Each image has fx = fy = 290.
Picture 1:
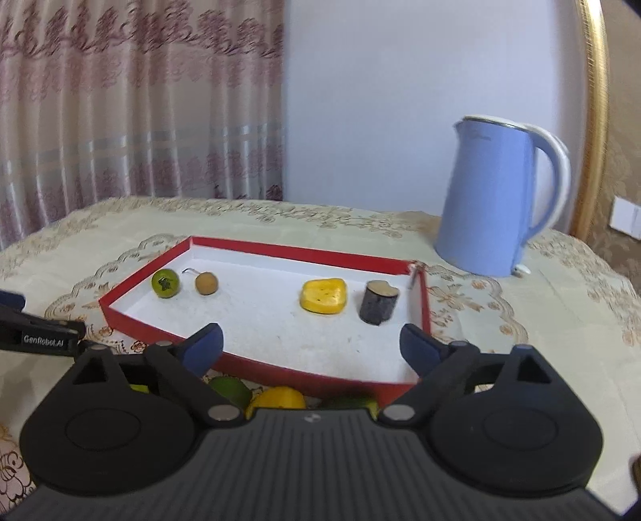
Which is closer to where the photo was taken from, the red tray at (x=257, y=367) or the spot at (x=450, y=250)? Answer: the red tray at (x=257, y=367)
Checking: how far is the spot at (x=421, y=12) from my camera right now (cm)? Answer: about 78.0 cm
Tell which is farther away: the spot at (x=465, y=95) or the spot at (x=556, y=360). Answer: the spot at (x=465, y=95)
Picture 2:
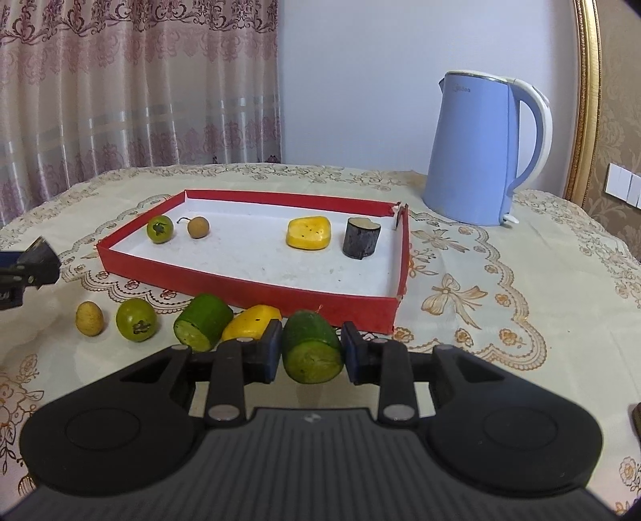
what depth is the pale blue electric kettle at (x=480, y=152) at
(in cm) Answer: about 36.1 cm
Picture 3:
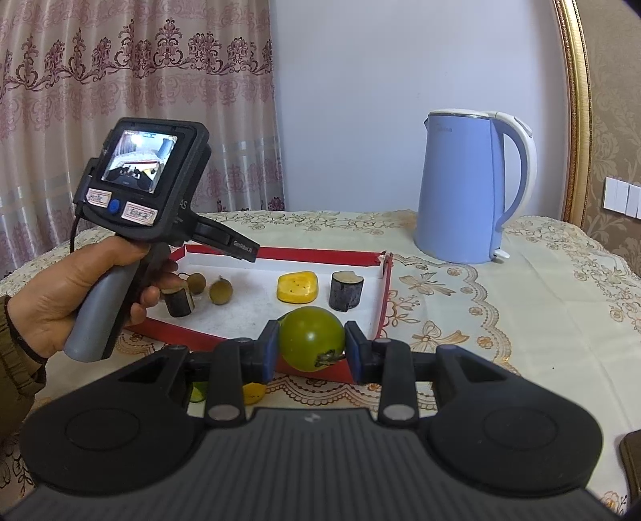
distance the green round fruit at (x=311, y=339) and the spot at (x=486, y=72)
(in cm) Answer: about 107.1 cm
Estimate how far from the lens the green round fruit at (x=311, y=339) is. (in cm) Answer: about 12.3 cm
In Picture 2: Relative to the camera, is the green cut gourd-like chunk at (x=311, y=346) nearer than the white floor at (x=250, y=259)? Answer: yes
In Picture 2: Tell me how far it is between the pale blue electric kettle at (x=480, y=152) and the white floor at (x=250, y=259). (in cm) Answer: about 34.5 cm
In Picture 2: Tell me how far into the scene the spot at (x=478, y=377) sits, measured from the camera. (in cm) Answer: about 6.9 cm
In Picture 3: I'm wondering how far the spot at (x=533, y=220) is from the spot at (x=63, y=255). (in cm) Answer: about 115.7 cm
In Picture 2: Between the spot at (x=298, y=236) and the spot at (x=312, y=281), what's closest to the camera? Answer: the spot at (x=312, y=281)
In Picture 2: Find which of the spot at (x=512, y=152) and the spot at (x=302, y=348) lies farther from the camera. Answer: the spot at (x=512, y=152)
